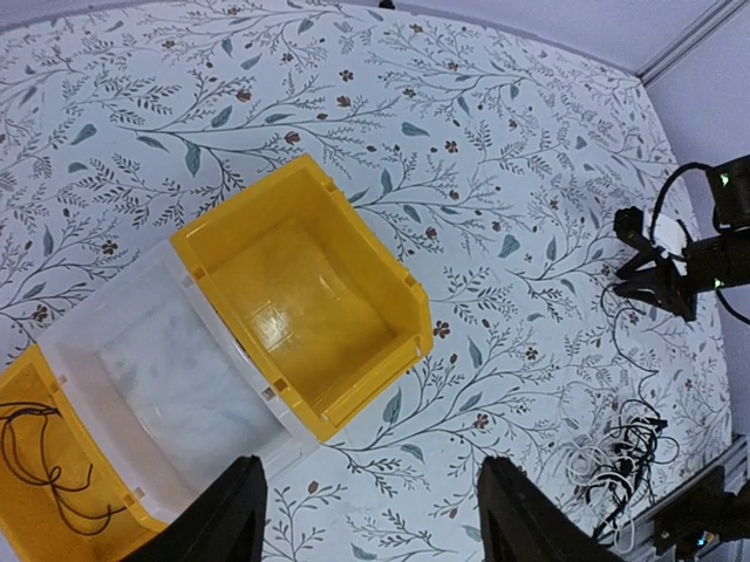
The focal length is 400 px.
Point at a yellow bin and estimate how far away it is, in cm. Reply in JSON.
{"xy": [319, 303], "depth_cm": 33.6}
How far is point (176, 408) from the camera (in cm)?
28.4
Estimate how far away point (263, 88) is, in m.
0.38
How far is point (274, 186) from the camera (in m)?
0.28
